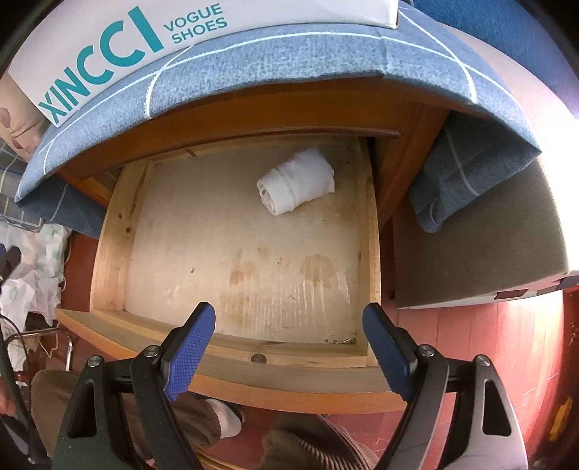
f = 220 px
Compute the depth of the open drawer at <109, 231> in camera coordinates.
roughly 25.2 centimetres
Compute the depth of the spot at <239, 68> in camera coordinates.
roughly 5.5 centimetres
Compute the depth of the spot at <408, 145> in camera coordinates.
roughly 14.1 centimetres
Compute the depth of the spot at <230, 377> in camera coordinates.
roughly 12.4 centimetres
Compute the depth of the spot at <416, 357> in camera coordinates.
roughly 6.4 centimetres
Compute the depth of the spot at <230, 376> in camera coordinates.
roughly 12.7 centimetres
